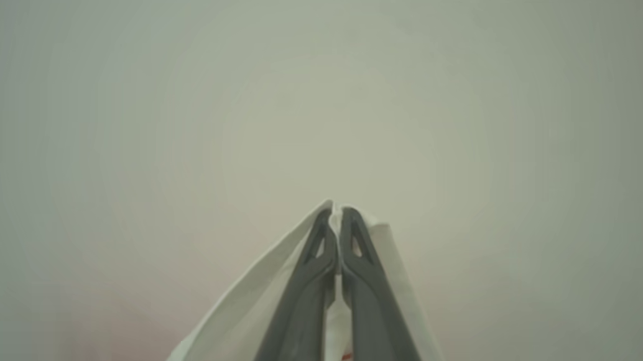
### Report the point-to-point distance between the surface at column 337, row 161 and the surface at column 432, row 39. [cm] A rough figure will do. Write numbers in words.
thirteen centimetres

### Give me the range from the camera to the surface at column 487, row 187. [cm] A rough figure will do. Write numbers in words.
twenty-seven centimetres

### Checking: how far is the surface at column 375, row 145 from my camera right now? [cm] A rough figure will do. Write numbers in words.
twenty-eight centimetres

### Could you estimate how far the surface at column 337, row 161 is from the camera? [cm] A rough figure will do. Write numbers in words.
twenty-nine centimetres

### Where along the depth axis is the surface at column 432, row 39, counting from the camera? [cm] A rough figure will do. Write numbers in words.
twenty-seven centimetres

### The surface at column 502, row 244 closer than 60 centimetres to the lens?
yes

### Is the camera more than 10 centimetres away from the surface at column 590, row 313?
yes

